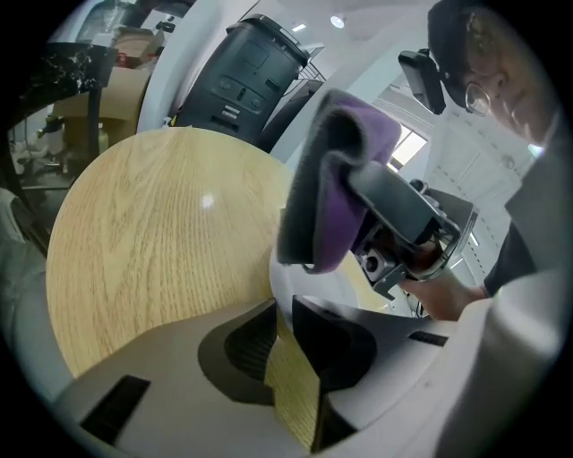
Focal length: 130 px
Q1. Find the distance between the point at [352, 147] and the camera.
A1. It's about 6.7 centimetres away.

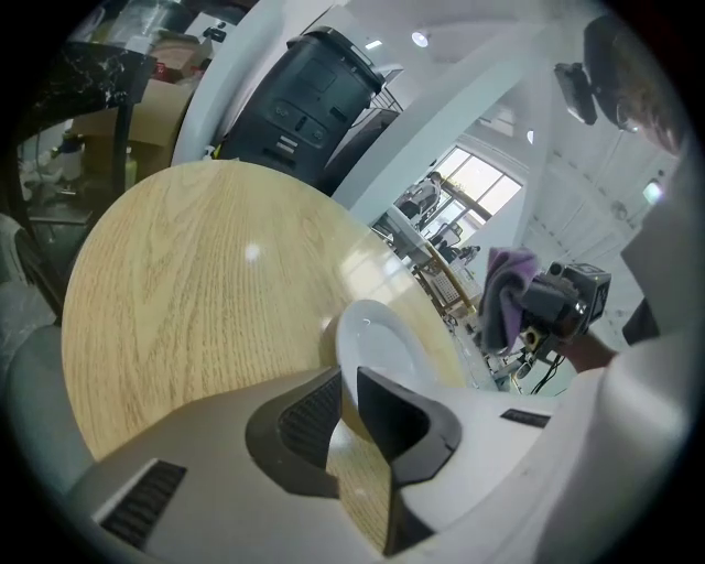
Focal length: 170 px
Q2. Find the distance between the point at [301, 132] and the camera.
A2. It's about 64.7 centimetres away.

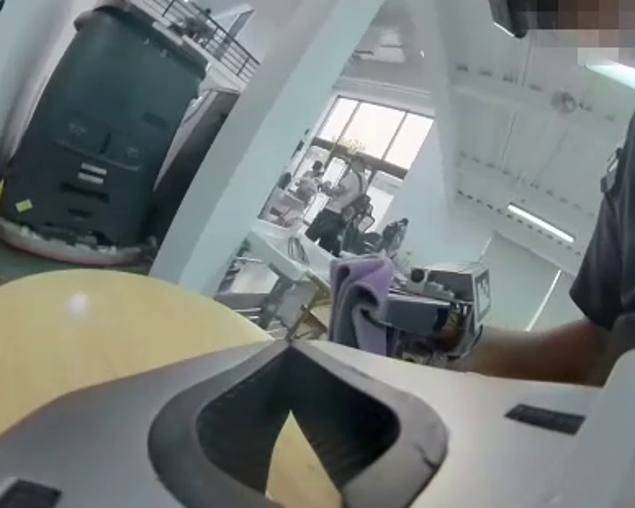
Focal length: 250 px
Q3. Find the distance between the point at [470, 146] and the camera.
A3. It's about 298.4 centimetres away.

